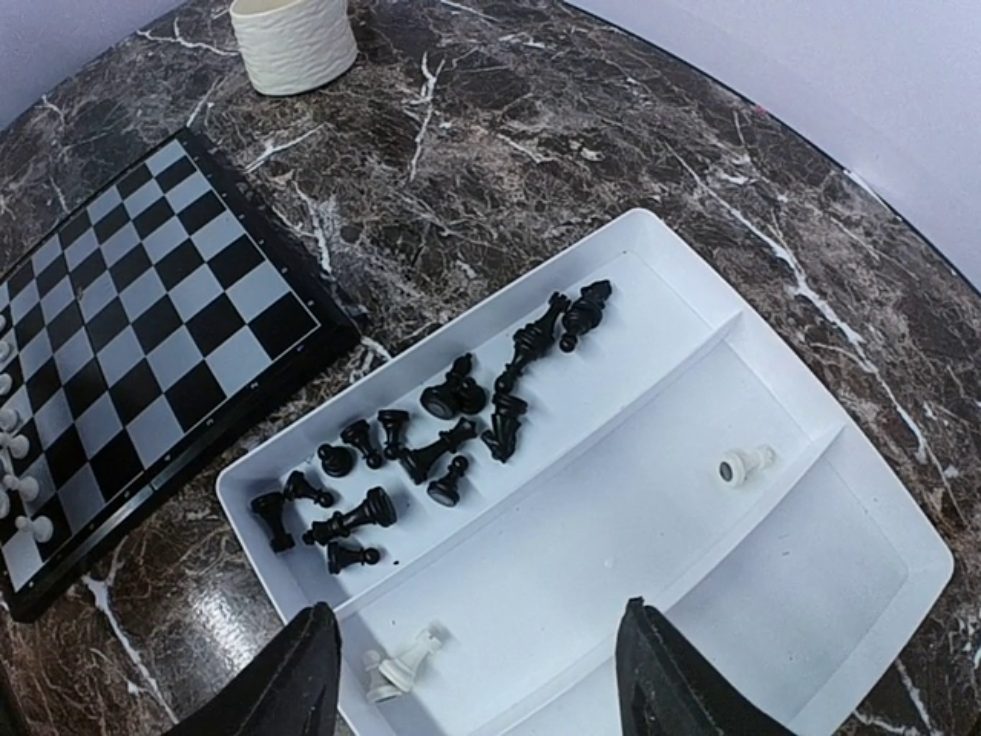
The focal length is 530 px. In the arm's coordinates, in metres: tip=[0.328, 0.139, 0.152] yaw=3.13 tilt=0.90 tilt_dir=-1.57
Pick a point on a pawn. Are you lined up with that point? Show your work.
Pawn: pixel (445, 491)
Going straight down, the gripper lands at: (487, 620)
Error right in the image ~ -0.018 m
Error up in the image ~ 0.058 m
Image right, in the arm's axes = (cos(yaw), sin(yaw)) = (cos(3.13), sin(3.13)) = (-1.000, 0.012)
Image up, in the arm's axes = (-sin(yaw), cos(yaw)) = (-0.012, -1.000)
Move = error right * image right + error up * image up = -0.018 * (-1.000, 0.012) + 0.058 * (-0.012, -1.000) = (0.017, -0.058) m
Target = tip + move = (0.328, 0.139) + (0.017, -0.058) = (0.345, 0.081) m
Length of the move = sqrt(0.017**2 + (-0.058)**2) = 0.060 m
Lined up (within 0.02 m)? 0.060 >= 0.02, so no
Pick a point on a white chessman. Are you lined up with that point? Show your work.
White chessman: pixel (42, 529)
Going straight down, the gripper lands at: (487, 620)
Error right in the image ~ -0.255 m
Error up in the image ~ 0.021 m
Image right, in the arm's axes = (cos(yaw), sin(yaw)) = (cos(3.13), sin(3.13)) = (-1.000, 0.012)
Image up, in the arm's axes = (-sin(yaw), cos(yaw)) = (-0.012, -1.000)
Move = error right * image right + error up * image up = -0.255 * (-1.000, 0.012) + 0.021 * (-0.012, -1.000) = (0.255, -0.024) m
Target = tip + move = (0.328, 0.139) + (0.255, -0.024) = (0.583, 0.115) m
Length of the move = sqrt(0.255**2 + (-0.024)**2) = 0.256 m
Lined up (within 0.02 m)? 0.256 >= 0.02, so no
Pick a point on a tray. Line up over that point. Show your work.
Tray: pixel (802, 574)
Going straight down, the gripper lands at: (487, 620)
Error right in the image ~ 0.159 m
Error up in the image ~ 0.007 m
Image right, in the arm's axes = (cos(yaw), sin(yaw)) = (cos(3.13), sin(3.13)) = (-1.000, 0.012)
Image up, in the arm's axes = (-sin(yaw), cos(yaw)) = (-0.012, -1.000)
Move = error right * image right + error up * image up = 0.159 * (-1.000, 0.012) + 0.007 * (-0.012, -1.000) = (-0.159, -0.005) m
Target = tip + move = (0.328, 0.139) + (-0.159, -0.005) = (0.169, 0.134) m
Length of the move = sqrt((-0.159)**2 + (-0.005)**2) = 0.159 m
Lined up before moving (within 0.02 m)? 0.159 >= 0.02, so no
